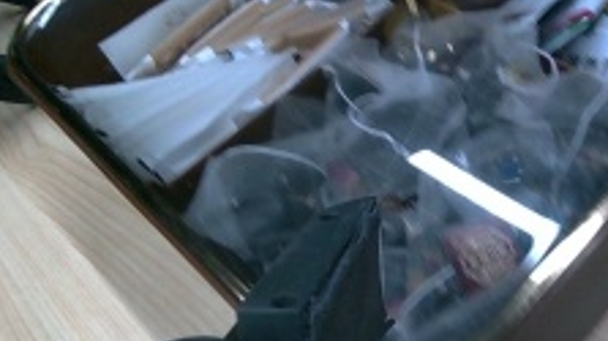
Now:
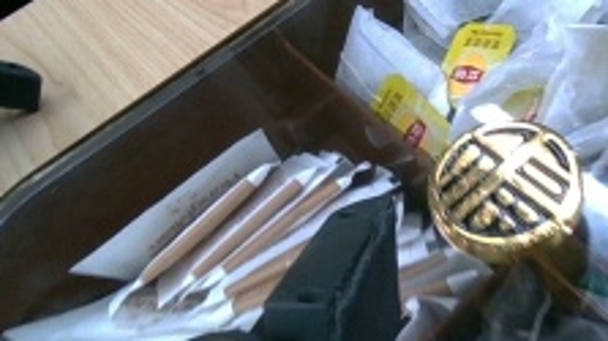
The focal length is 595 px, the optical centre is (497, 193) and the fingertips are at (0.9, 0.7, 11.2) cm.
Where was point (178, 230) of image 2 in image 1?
[174, 31]
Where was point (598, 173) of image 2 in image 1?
out of view
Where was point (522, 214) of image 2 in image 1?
out of view
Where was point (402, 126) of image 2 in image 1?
out of view
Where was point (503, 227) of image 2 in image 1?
out of view
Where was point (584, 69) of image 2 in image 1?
out of view
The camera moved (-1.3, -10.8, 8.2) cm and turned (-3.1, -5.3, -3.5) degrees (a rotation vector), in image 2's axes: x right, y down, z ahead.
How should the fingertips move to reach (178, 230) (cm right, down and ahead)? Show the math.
Same point in image 1: (174, 31)
Lens distortion: small
With the camera's turn undone = (174, 31) rotated by (3.1, 5.3, 3.5) degrees = (248, -14)
Parallax in y = -14 - 230 = -244 px
Pixels from centre = -14 - 193 = -207 px
Depth = (focal length * move down - pixels from centre * move ahead) / parallax = (595 * (-10.8) - (-207) * 8.2) / (-244) = (-6426 - (-1697.4)) / (-244) = -4728.6 / (-244) = 19.4 cm
Right of the camera = (x - centre x) * depth / focal length = (178 - 497) * 19.4 / 595 = -10.4 cm
Down from the camera = (y - centre y) * depth / focal length = (230 - 193) * 19.4 / 595 = 1.2 cm
Offset = (right, down, depth) - fingertips = (-10.4, 1.2, 19.4) - (0.9, 0.7, 11.2) = (-11.3, 0.5, 8.2) cm
Between the fingers? no
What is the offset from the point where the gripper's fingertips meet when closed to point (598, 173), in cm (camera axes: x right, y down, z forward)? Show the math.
Same point in image 1: out of view, so can't triangulate
Depth: about 16.0 cm
Right of the camera = (x - centre x) * depth / focal length = (598 - 497) * 16.0 / 595 = 2.7 cm
Down from the camera = (y - centre y) * depth / focal length = (173 - 193) * 16.0 / 595 = -0.5 cm
Offset = (right, down, depth) - fingertips = (2.7, -0.5, 16.0) - (0.9, 0.7, 11.2) = (1.8, -1.2, 4.8) cm
Between the fingers? no
